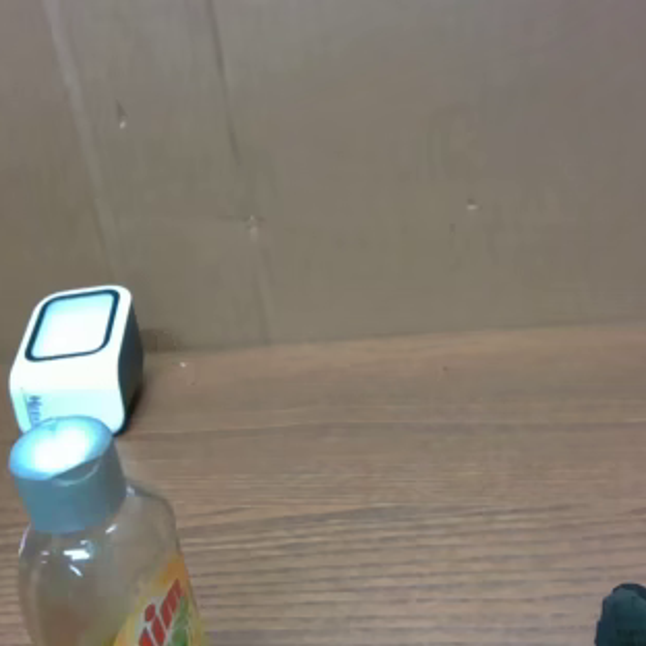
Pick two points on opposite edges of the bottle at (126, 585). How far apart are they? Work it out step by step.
Physical size ≈ 5.1 cm
Edge pixels: (26, 616), (184, 569)
Apparent size = sqrt((184 - 26)^2 + (616 - 569)^2) = 165 px
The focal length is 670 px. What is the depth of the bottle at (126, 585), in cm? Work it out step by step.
Distance from the camera = focal length * physical size / apparent size = 670 * 5.1 / 165 = 20.7 cm
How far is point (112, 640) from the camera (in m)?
0.207
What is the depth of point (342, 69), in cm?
53.9
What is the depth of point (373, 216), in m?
0.589
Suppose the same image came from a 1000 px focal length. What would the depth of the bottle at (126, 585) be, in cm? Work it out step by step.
Distance from the camera = focal length * physical size / apparent size = 1000 * 5.1 / 165 = 30.9 cm
